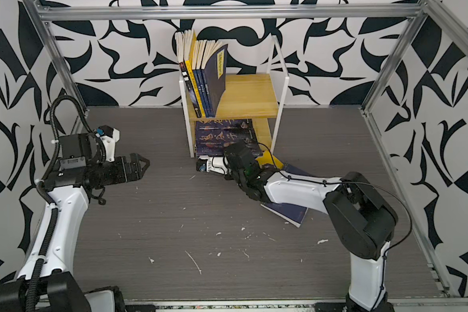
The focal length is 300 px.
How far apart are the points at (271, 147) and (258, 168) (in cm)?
30.4
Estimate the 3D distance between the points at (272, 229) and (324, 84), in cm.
63.9
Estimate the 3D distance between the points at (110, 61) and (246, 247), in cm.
80.7
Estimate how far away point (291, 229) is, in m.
0.91
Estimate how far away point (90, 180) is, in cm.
60.2
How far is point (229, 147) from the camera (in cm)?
76.7
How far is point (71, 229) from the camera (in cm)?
49.9
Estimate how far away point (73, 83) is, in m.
1.18
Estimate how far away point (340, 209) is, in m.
0.51
